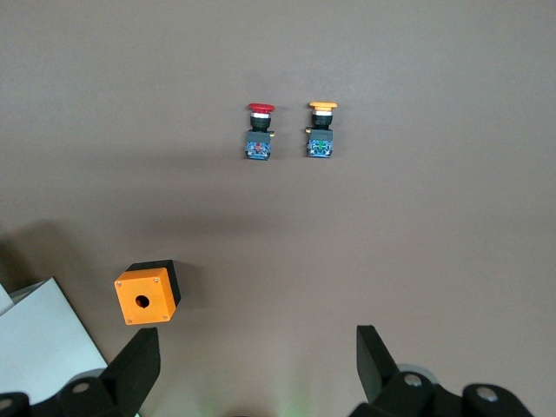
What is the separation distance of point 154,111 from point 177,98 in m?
0.041

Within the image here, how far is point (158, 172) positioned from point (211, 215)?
10.6cm

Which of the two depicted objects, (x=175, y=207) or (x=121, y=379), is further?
(x=175, y=207)

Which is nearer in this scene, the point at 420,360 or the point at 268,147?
the point at 268,147

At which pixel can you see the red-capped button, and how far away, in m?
(260, 133), 0.475 m

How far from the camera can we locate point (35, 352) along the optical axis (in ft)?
1.595

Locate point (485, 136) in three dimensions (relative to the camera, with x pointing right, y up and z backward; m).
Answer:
(0.307, 0.110, -0.499)

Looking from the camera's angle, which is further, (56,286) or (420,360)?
(420,360)

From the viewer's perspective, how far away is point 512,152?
1.658ft

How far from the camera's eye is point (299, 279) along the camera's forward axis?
0.570 metres

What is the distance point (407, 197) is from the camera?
20.76 inches

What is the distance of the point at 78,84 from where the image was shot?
486mm

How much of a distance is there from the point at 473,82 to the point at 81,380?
55.9 centimetres

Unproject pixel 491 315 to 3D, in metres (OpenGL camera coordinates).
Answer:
(0.372, -0.186, -0.586)

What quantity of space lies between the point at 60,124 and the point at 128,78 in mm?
129

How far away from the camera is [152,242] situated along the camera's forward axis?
1.817 feet

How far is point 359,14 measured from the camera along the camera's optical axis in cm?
45.5

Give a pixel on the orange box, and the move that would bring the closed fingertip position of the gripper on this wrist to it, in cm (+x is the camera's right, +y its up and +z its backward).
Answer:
(146, 294), offset (-19.2, -6.8, -34.5)

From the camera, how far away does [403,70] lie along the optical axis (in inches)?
18.71
